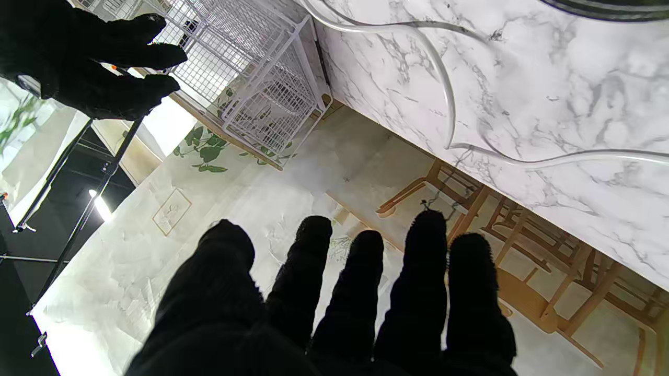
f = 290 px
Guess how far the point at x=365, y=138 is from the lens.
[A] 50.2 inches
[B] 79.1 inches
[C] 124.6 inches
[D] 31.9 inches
D
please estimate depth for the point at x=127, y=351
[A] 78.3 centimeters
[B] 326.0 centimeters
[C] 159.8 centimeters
A
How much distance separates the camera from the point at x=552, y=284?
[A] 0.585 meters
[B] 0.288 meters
A
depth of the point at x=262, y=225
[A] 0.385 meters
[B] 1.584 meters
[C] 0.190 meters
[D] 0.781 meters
D
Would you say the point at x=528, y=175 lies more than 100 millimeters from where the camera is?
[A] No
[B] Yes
B
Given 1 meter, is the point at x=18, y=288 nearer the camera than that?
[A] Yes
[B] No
B
